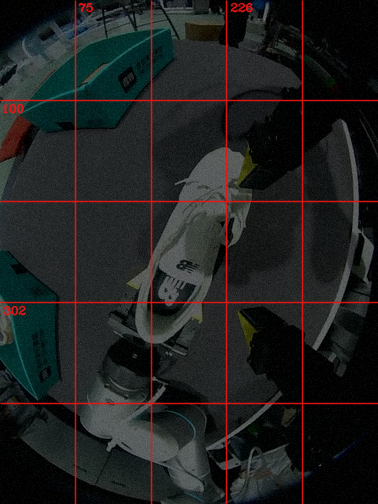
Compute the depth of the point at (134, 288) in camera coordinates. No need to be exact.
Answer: around 24 centimeters
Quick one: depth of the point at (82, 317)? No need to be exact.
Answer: around 29 centimeters
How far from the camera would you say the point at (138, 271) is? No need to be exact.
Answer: around 28 centimeters
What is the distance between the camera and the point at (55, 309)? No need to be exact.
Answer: around 30 centimeters
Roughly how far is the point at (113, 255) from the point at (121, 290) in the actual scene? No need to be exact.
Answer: around 7 centimeters
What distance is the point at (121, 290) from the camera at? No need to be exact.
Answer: around 28 centimeters
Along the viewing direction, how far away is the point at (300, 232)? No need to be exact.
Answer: around 26 centimeters
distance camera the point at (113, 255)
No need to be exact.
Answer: around 28 centimeters
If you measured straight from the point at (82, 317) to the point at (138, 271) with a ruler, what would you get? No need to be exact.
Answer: around 18 centimeters
